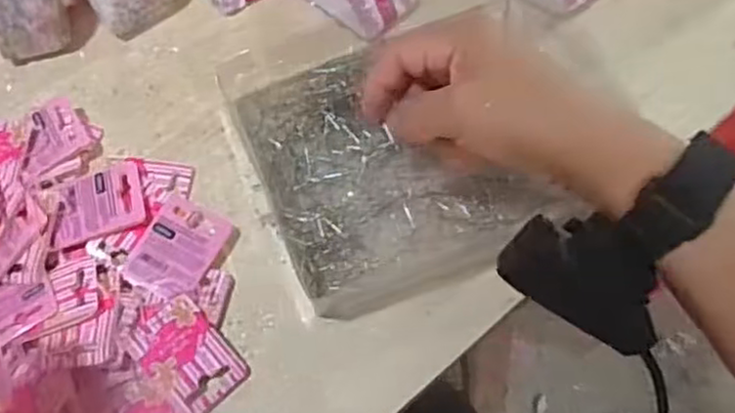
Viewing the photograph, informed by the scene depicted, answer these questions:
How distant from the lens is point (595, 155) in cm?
32.4

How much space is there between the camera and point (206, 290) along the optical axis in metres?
0.406

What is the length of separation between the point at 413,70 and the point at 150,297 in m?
0.198

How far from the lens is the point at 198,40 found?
1.623 feet

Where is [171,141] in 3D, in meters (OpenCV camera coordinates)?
(-0.134, -0.045, 0.459)

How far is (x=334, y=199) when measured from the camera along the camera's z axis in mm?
435

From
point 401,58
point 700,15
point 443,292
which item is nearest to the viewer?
point 401,58

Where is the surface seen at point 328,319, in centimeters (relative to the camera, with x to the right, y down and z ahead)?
(-2.4, 6.7, 40.9)

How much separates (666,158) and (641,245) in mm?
39

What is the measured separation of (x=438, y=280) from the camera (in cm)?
41.9

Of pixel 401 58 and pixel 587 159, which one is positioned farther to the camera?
pixel 401 58

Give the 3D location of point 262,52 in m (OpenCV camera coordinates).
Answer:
(-0.076, -0.110, 0.490)

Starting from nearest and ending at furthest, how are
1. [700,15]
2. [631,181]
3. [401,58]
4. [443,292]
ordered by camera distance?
[631,181] → [401,58] → [443,292] → [700,15]

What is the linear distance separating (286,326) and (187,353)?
0.200 ft

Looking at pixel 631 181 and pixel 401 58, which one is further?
pixel 401 58

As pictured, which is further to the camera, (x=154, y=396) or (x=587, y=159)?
(x=154, y=396)

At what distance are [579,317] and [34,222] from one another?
12.21 inches

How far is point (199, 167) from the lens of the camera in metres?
0.450

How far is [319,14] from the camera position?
504mm

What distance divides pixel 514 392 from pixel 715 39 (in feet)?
2.556

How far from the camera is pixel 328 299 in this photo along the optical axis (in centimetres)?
41.2

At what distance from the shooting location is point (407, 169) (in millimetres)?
444

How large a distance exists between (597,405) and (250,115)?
95.9cm
